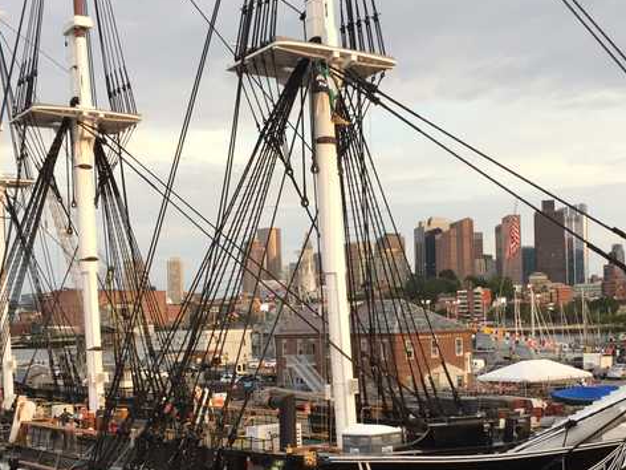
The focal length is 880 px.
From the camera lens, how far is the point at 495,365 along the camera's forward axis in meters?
56.6

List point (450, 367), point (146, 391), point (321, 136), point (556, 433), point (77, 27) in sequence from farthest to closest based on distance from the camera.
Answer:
point (450, 367) → point (77, 27) → point (146, 391) → point (321, 136) → point (556, 433)

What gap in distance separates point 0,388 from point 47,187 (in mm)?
14690

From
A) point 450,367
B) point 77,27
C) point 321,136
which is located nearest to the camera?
point 321,136

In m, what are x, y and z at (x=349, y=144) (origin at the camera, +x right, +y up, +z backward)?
(0.79, 1.90, -18.82)

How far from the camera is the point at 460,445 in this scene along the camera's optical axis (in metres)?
16.0

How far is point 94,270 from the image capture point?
27.0m

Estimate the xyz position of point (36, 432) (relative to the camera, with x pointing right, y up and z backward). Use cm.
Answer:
(-749, -537, -2410)

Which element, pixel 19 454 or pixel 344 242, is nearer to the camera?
pixel 344 242

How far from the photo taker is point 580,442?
45.8 feet

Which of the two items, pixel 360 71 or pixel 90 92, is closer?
pixel 360 71

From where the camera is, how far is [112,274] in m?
29.9

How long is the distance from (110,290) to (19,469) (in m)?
6.71

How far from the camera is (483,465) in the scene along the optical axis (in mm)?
14111

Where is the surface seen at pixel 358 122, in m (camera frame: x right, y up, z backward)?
(0.97, 2.32, -18.67)

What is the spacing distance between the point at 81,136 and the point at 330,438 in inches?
565

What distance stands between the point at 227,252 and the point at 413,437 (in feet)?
19.2

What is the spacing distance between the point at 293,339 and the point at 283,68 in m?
31.4

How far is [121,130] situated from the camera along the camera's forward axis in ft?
96.1

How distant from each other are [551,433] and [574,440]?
40 centimetres

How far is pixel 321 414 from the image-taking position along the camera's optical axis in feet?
70.1

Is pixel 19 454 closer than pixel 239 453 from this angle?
No

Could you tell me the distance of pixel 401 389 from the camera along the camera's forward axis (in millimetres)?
19289
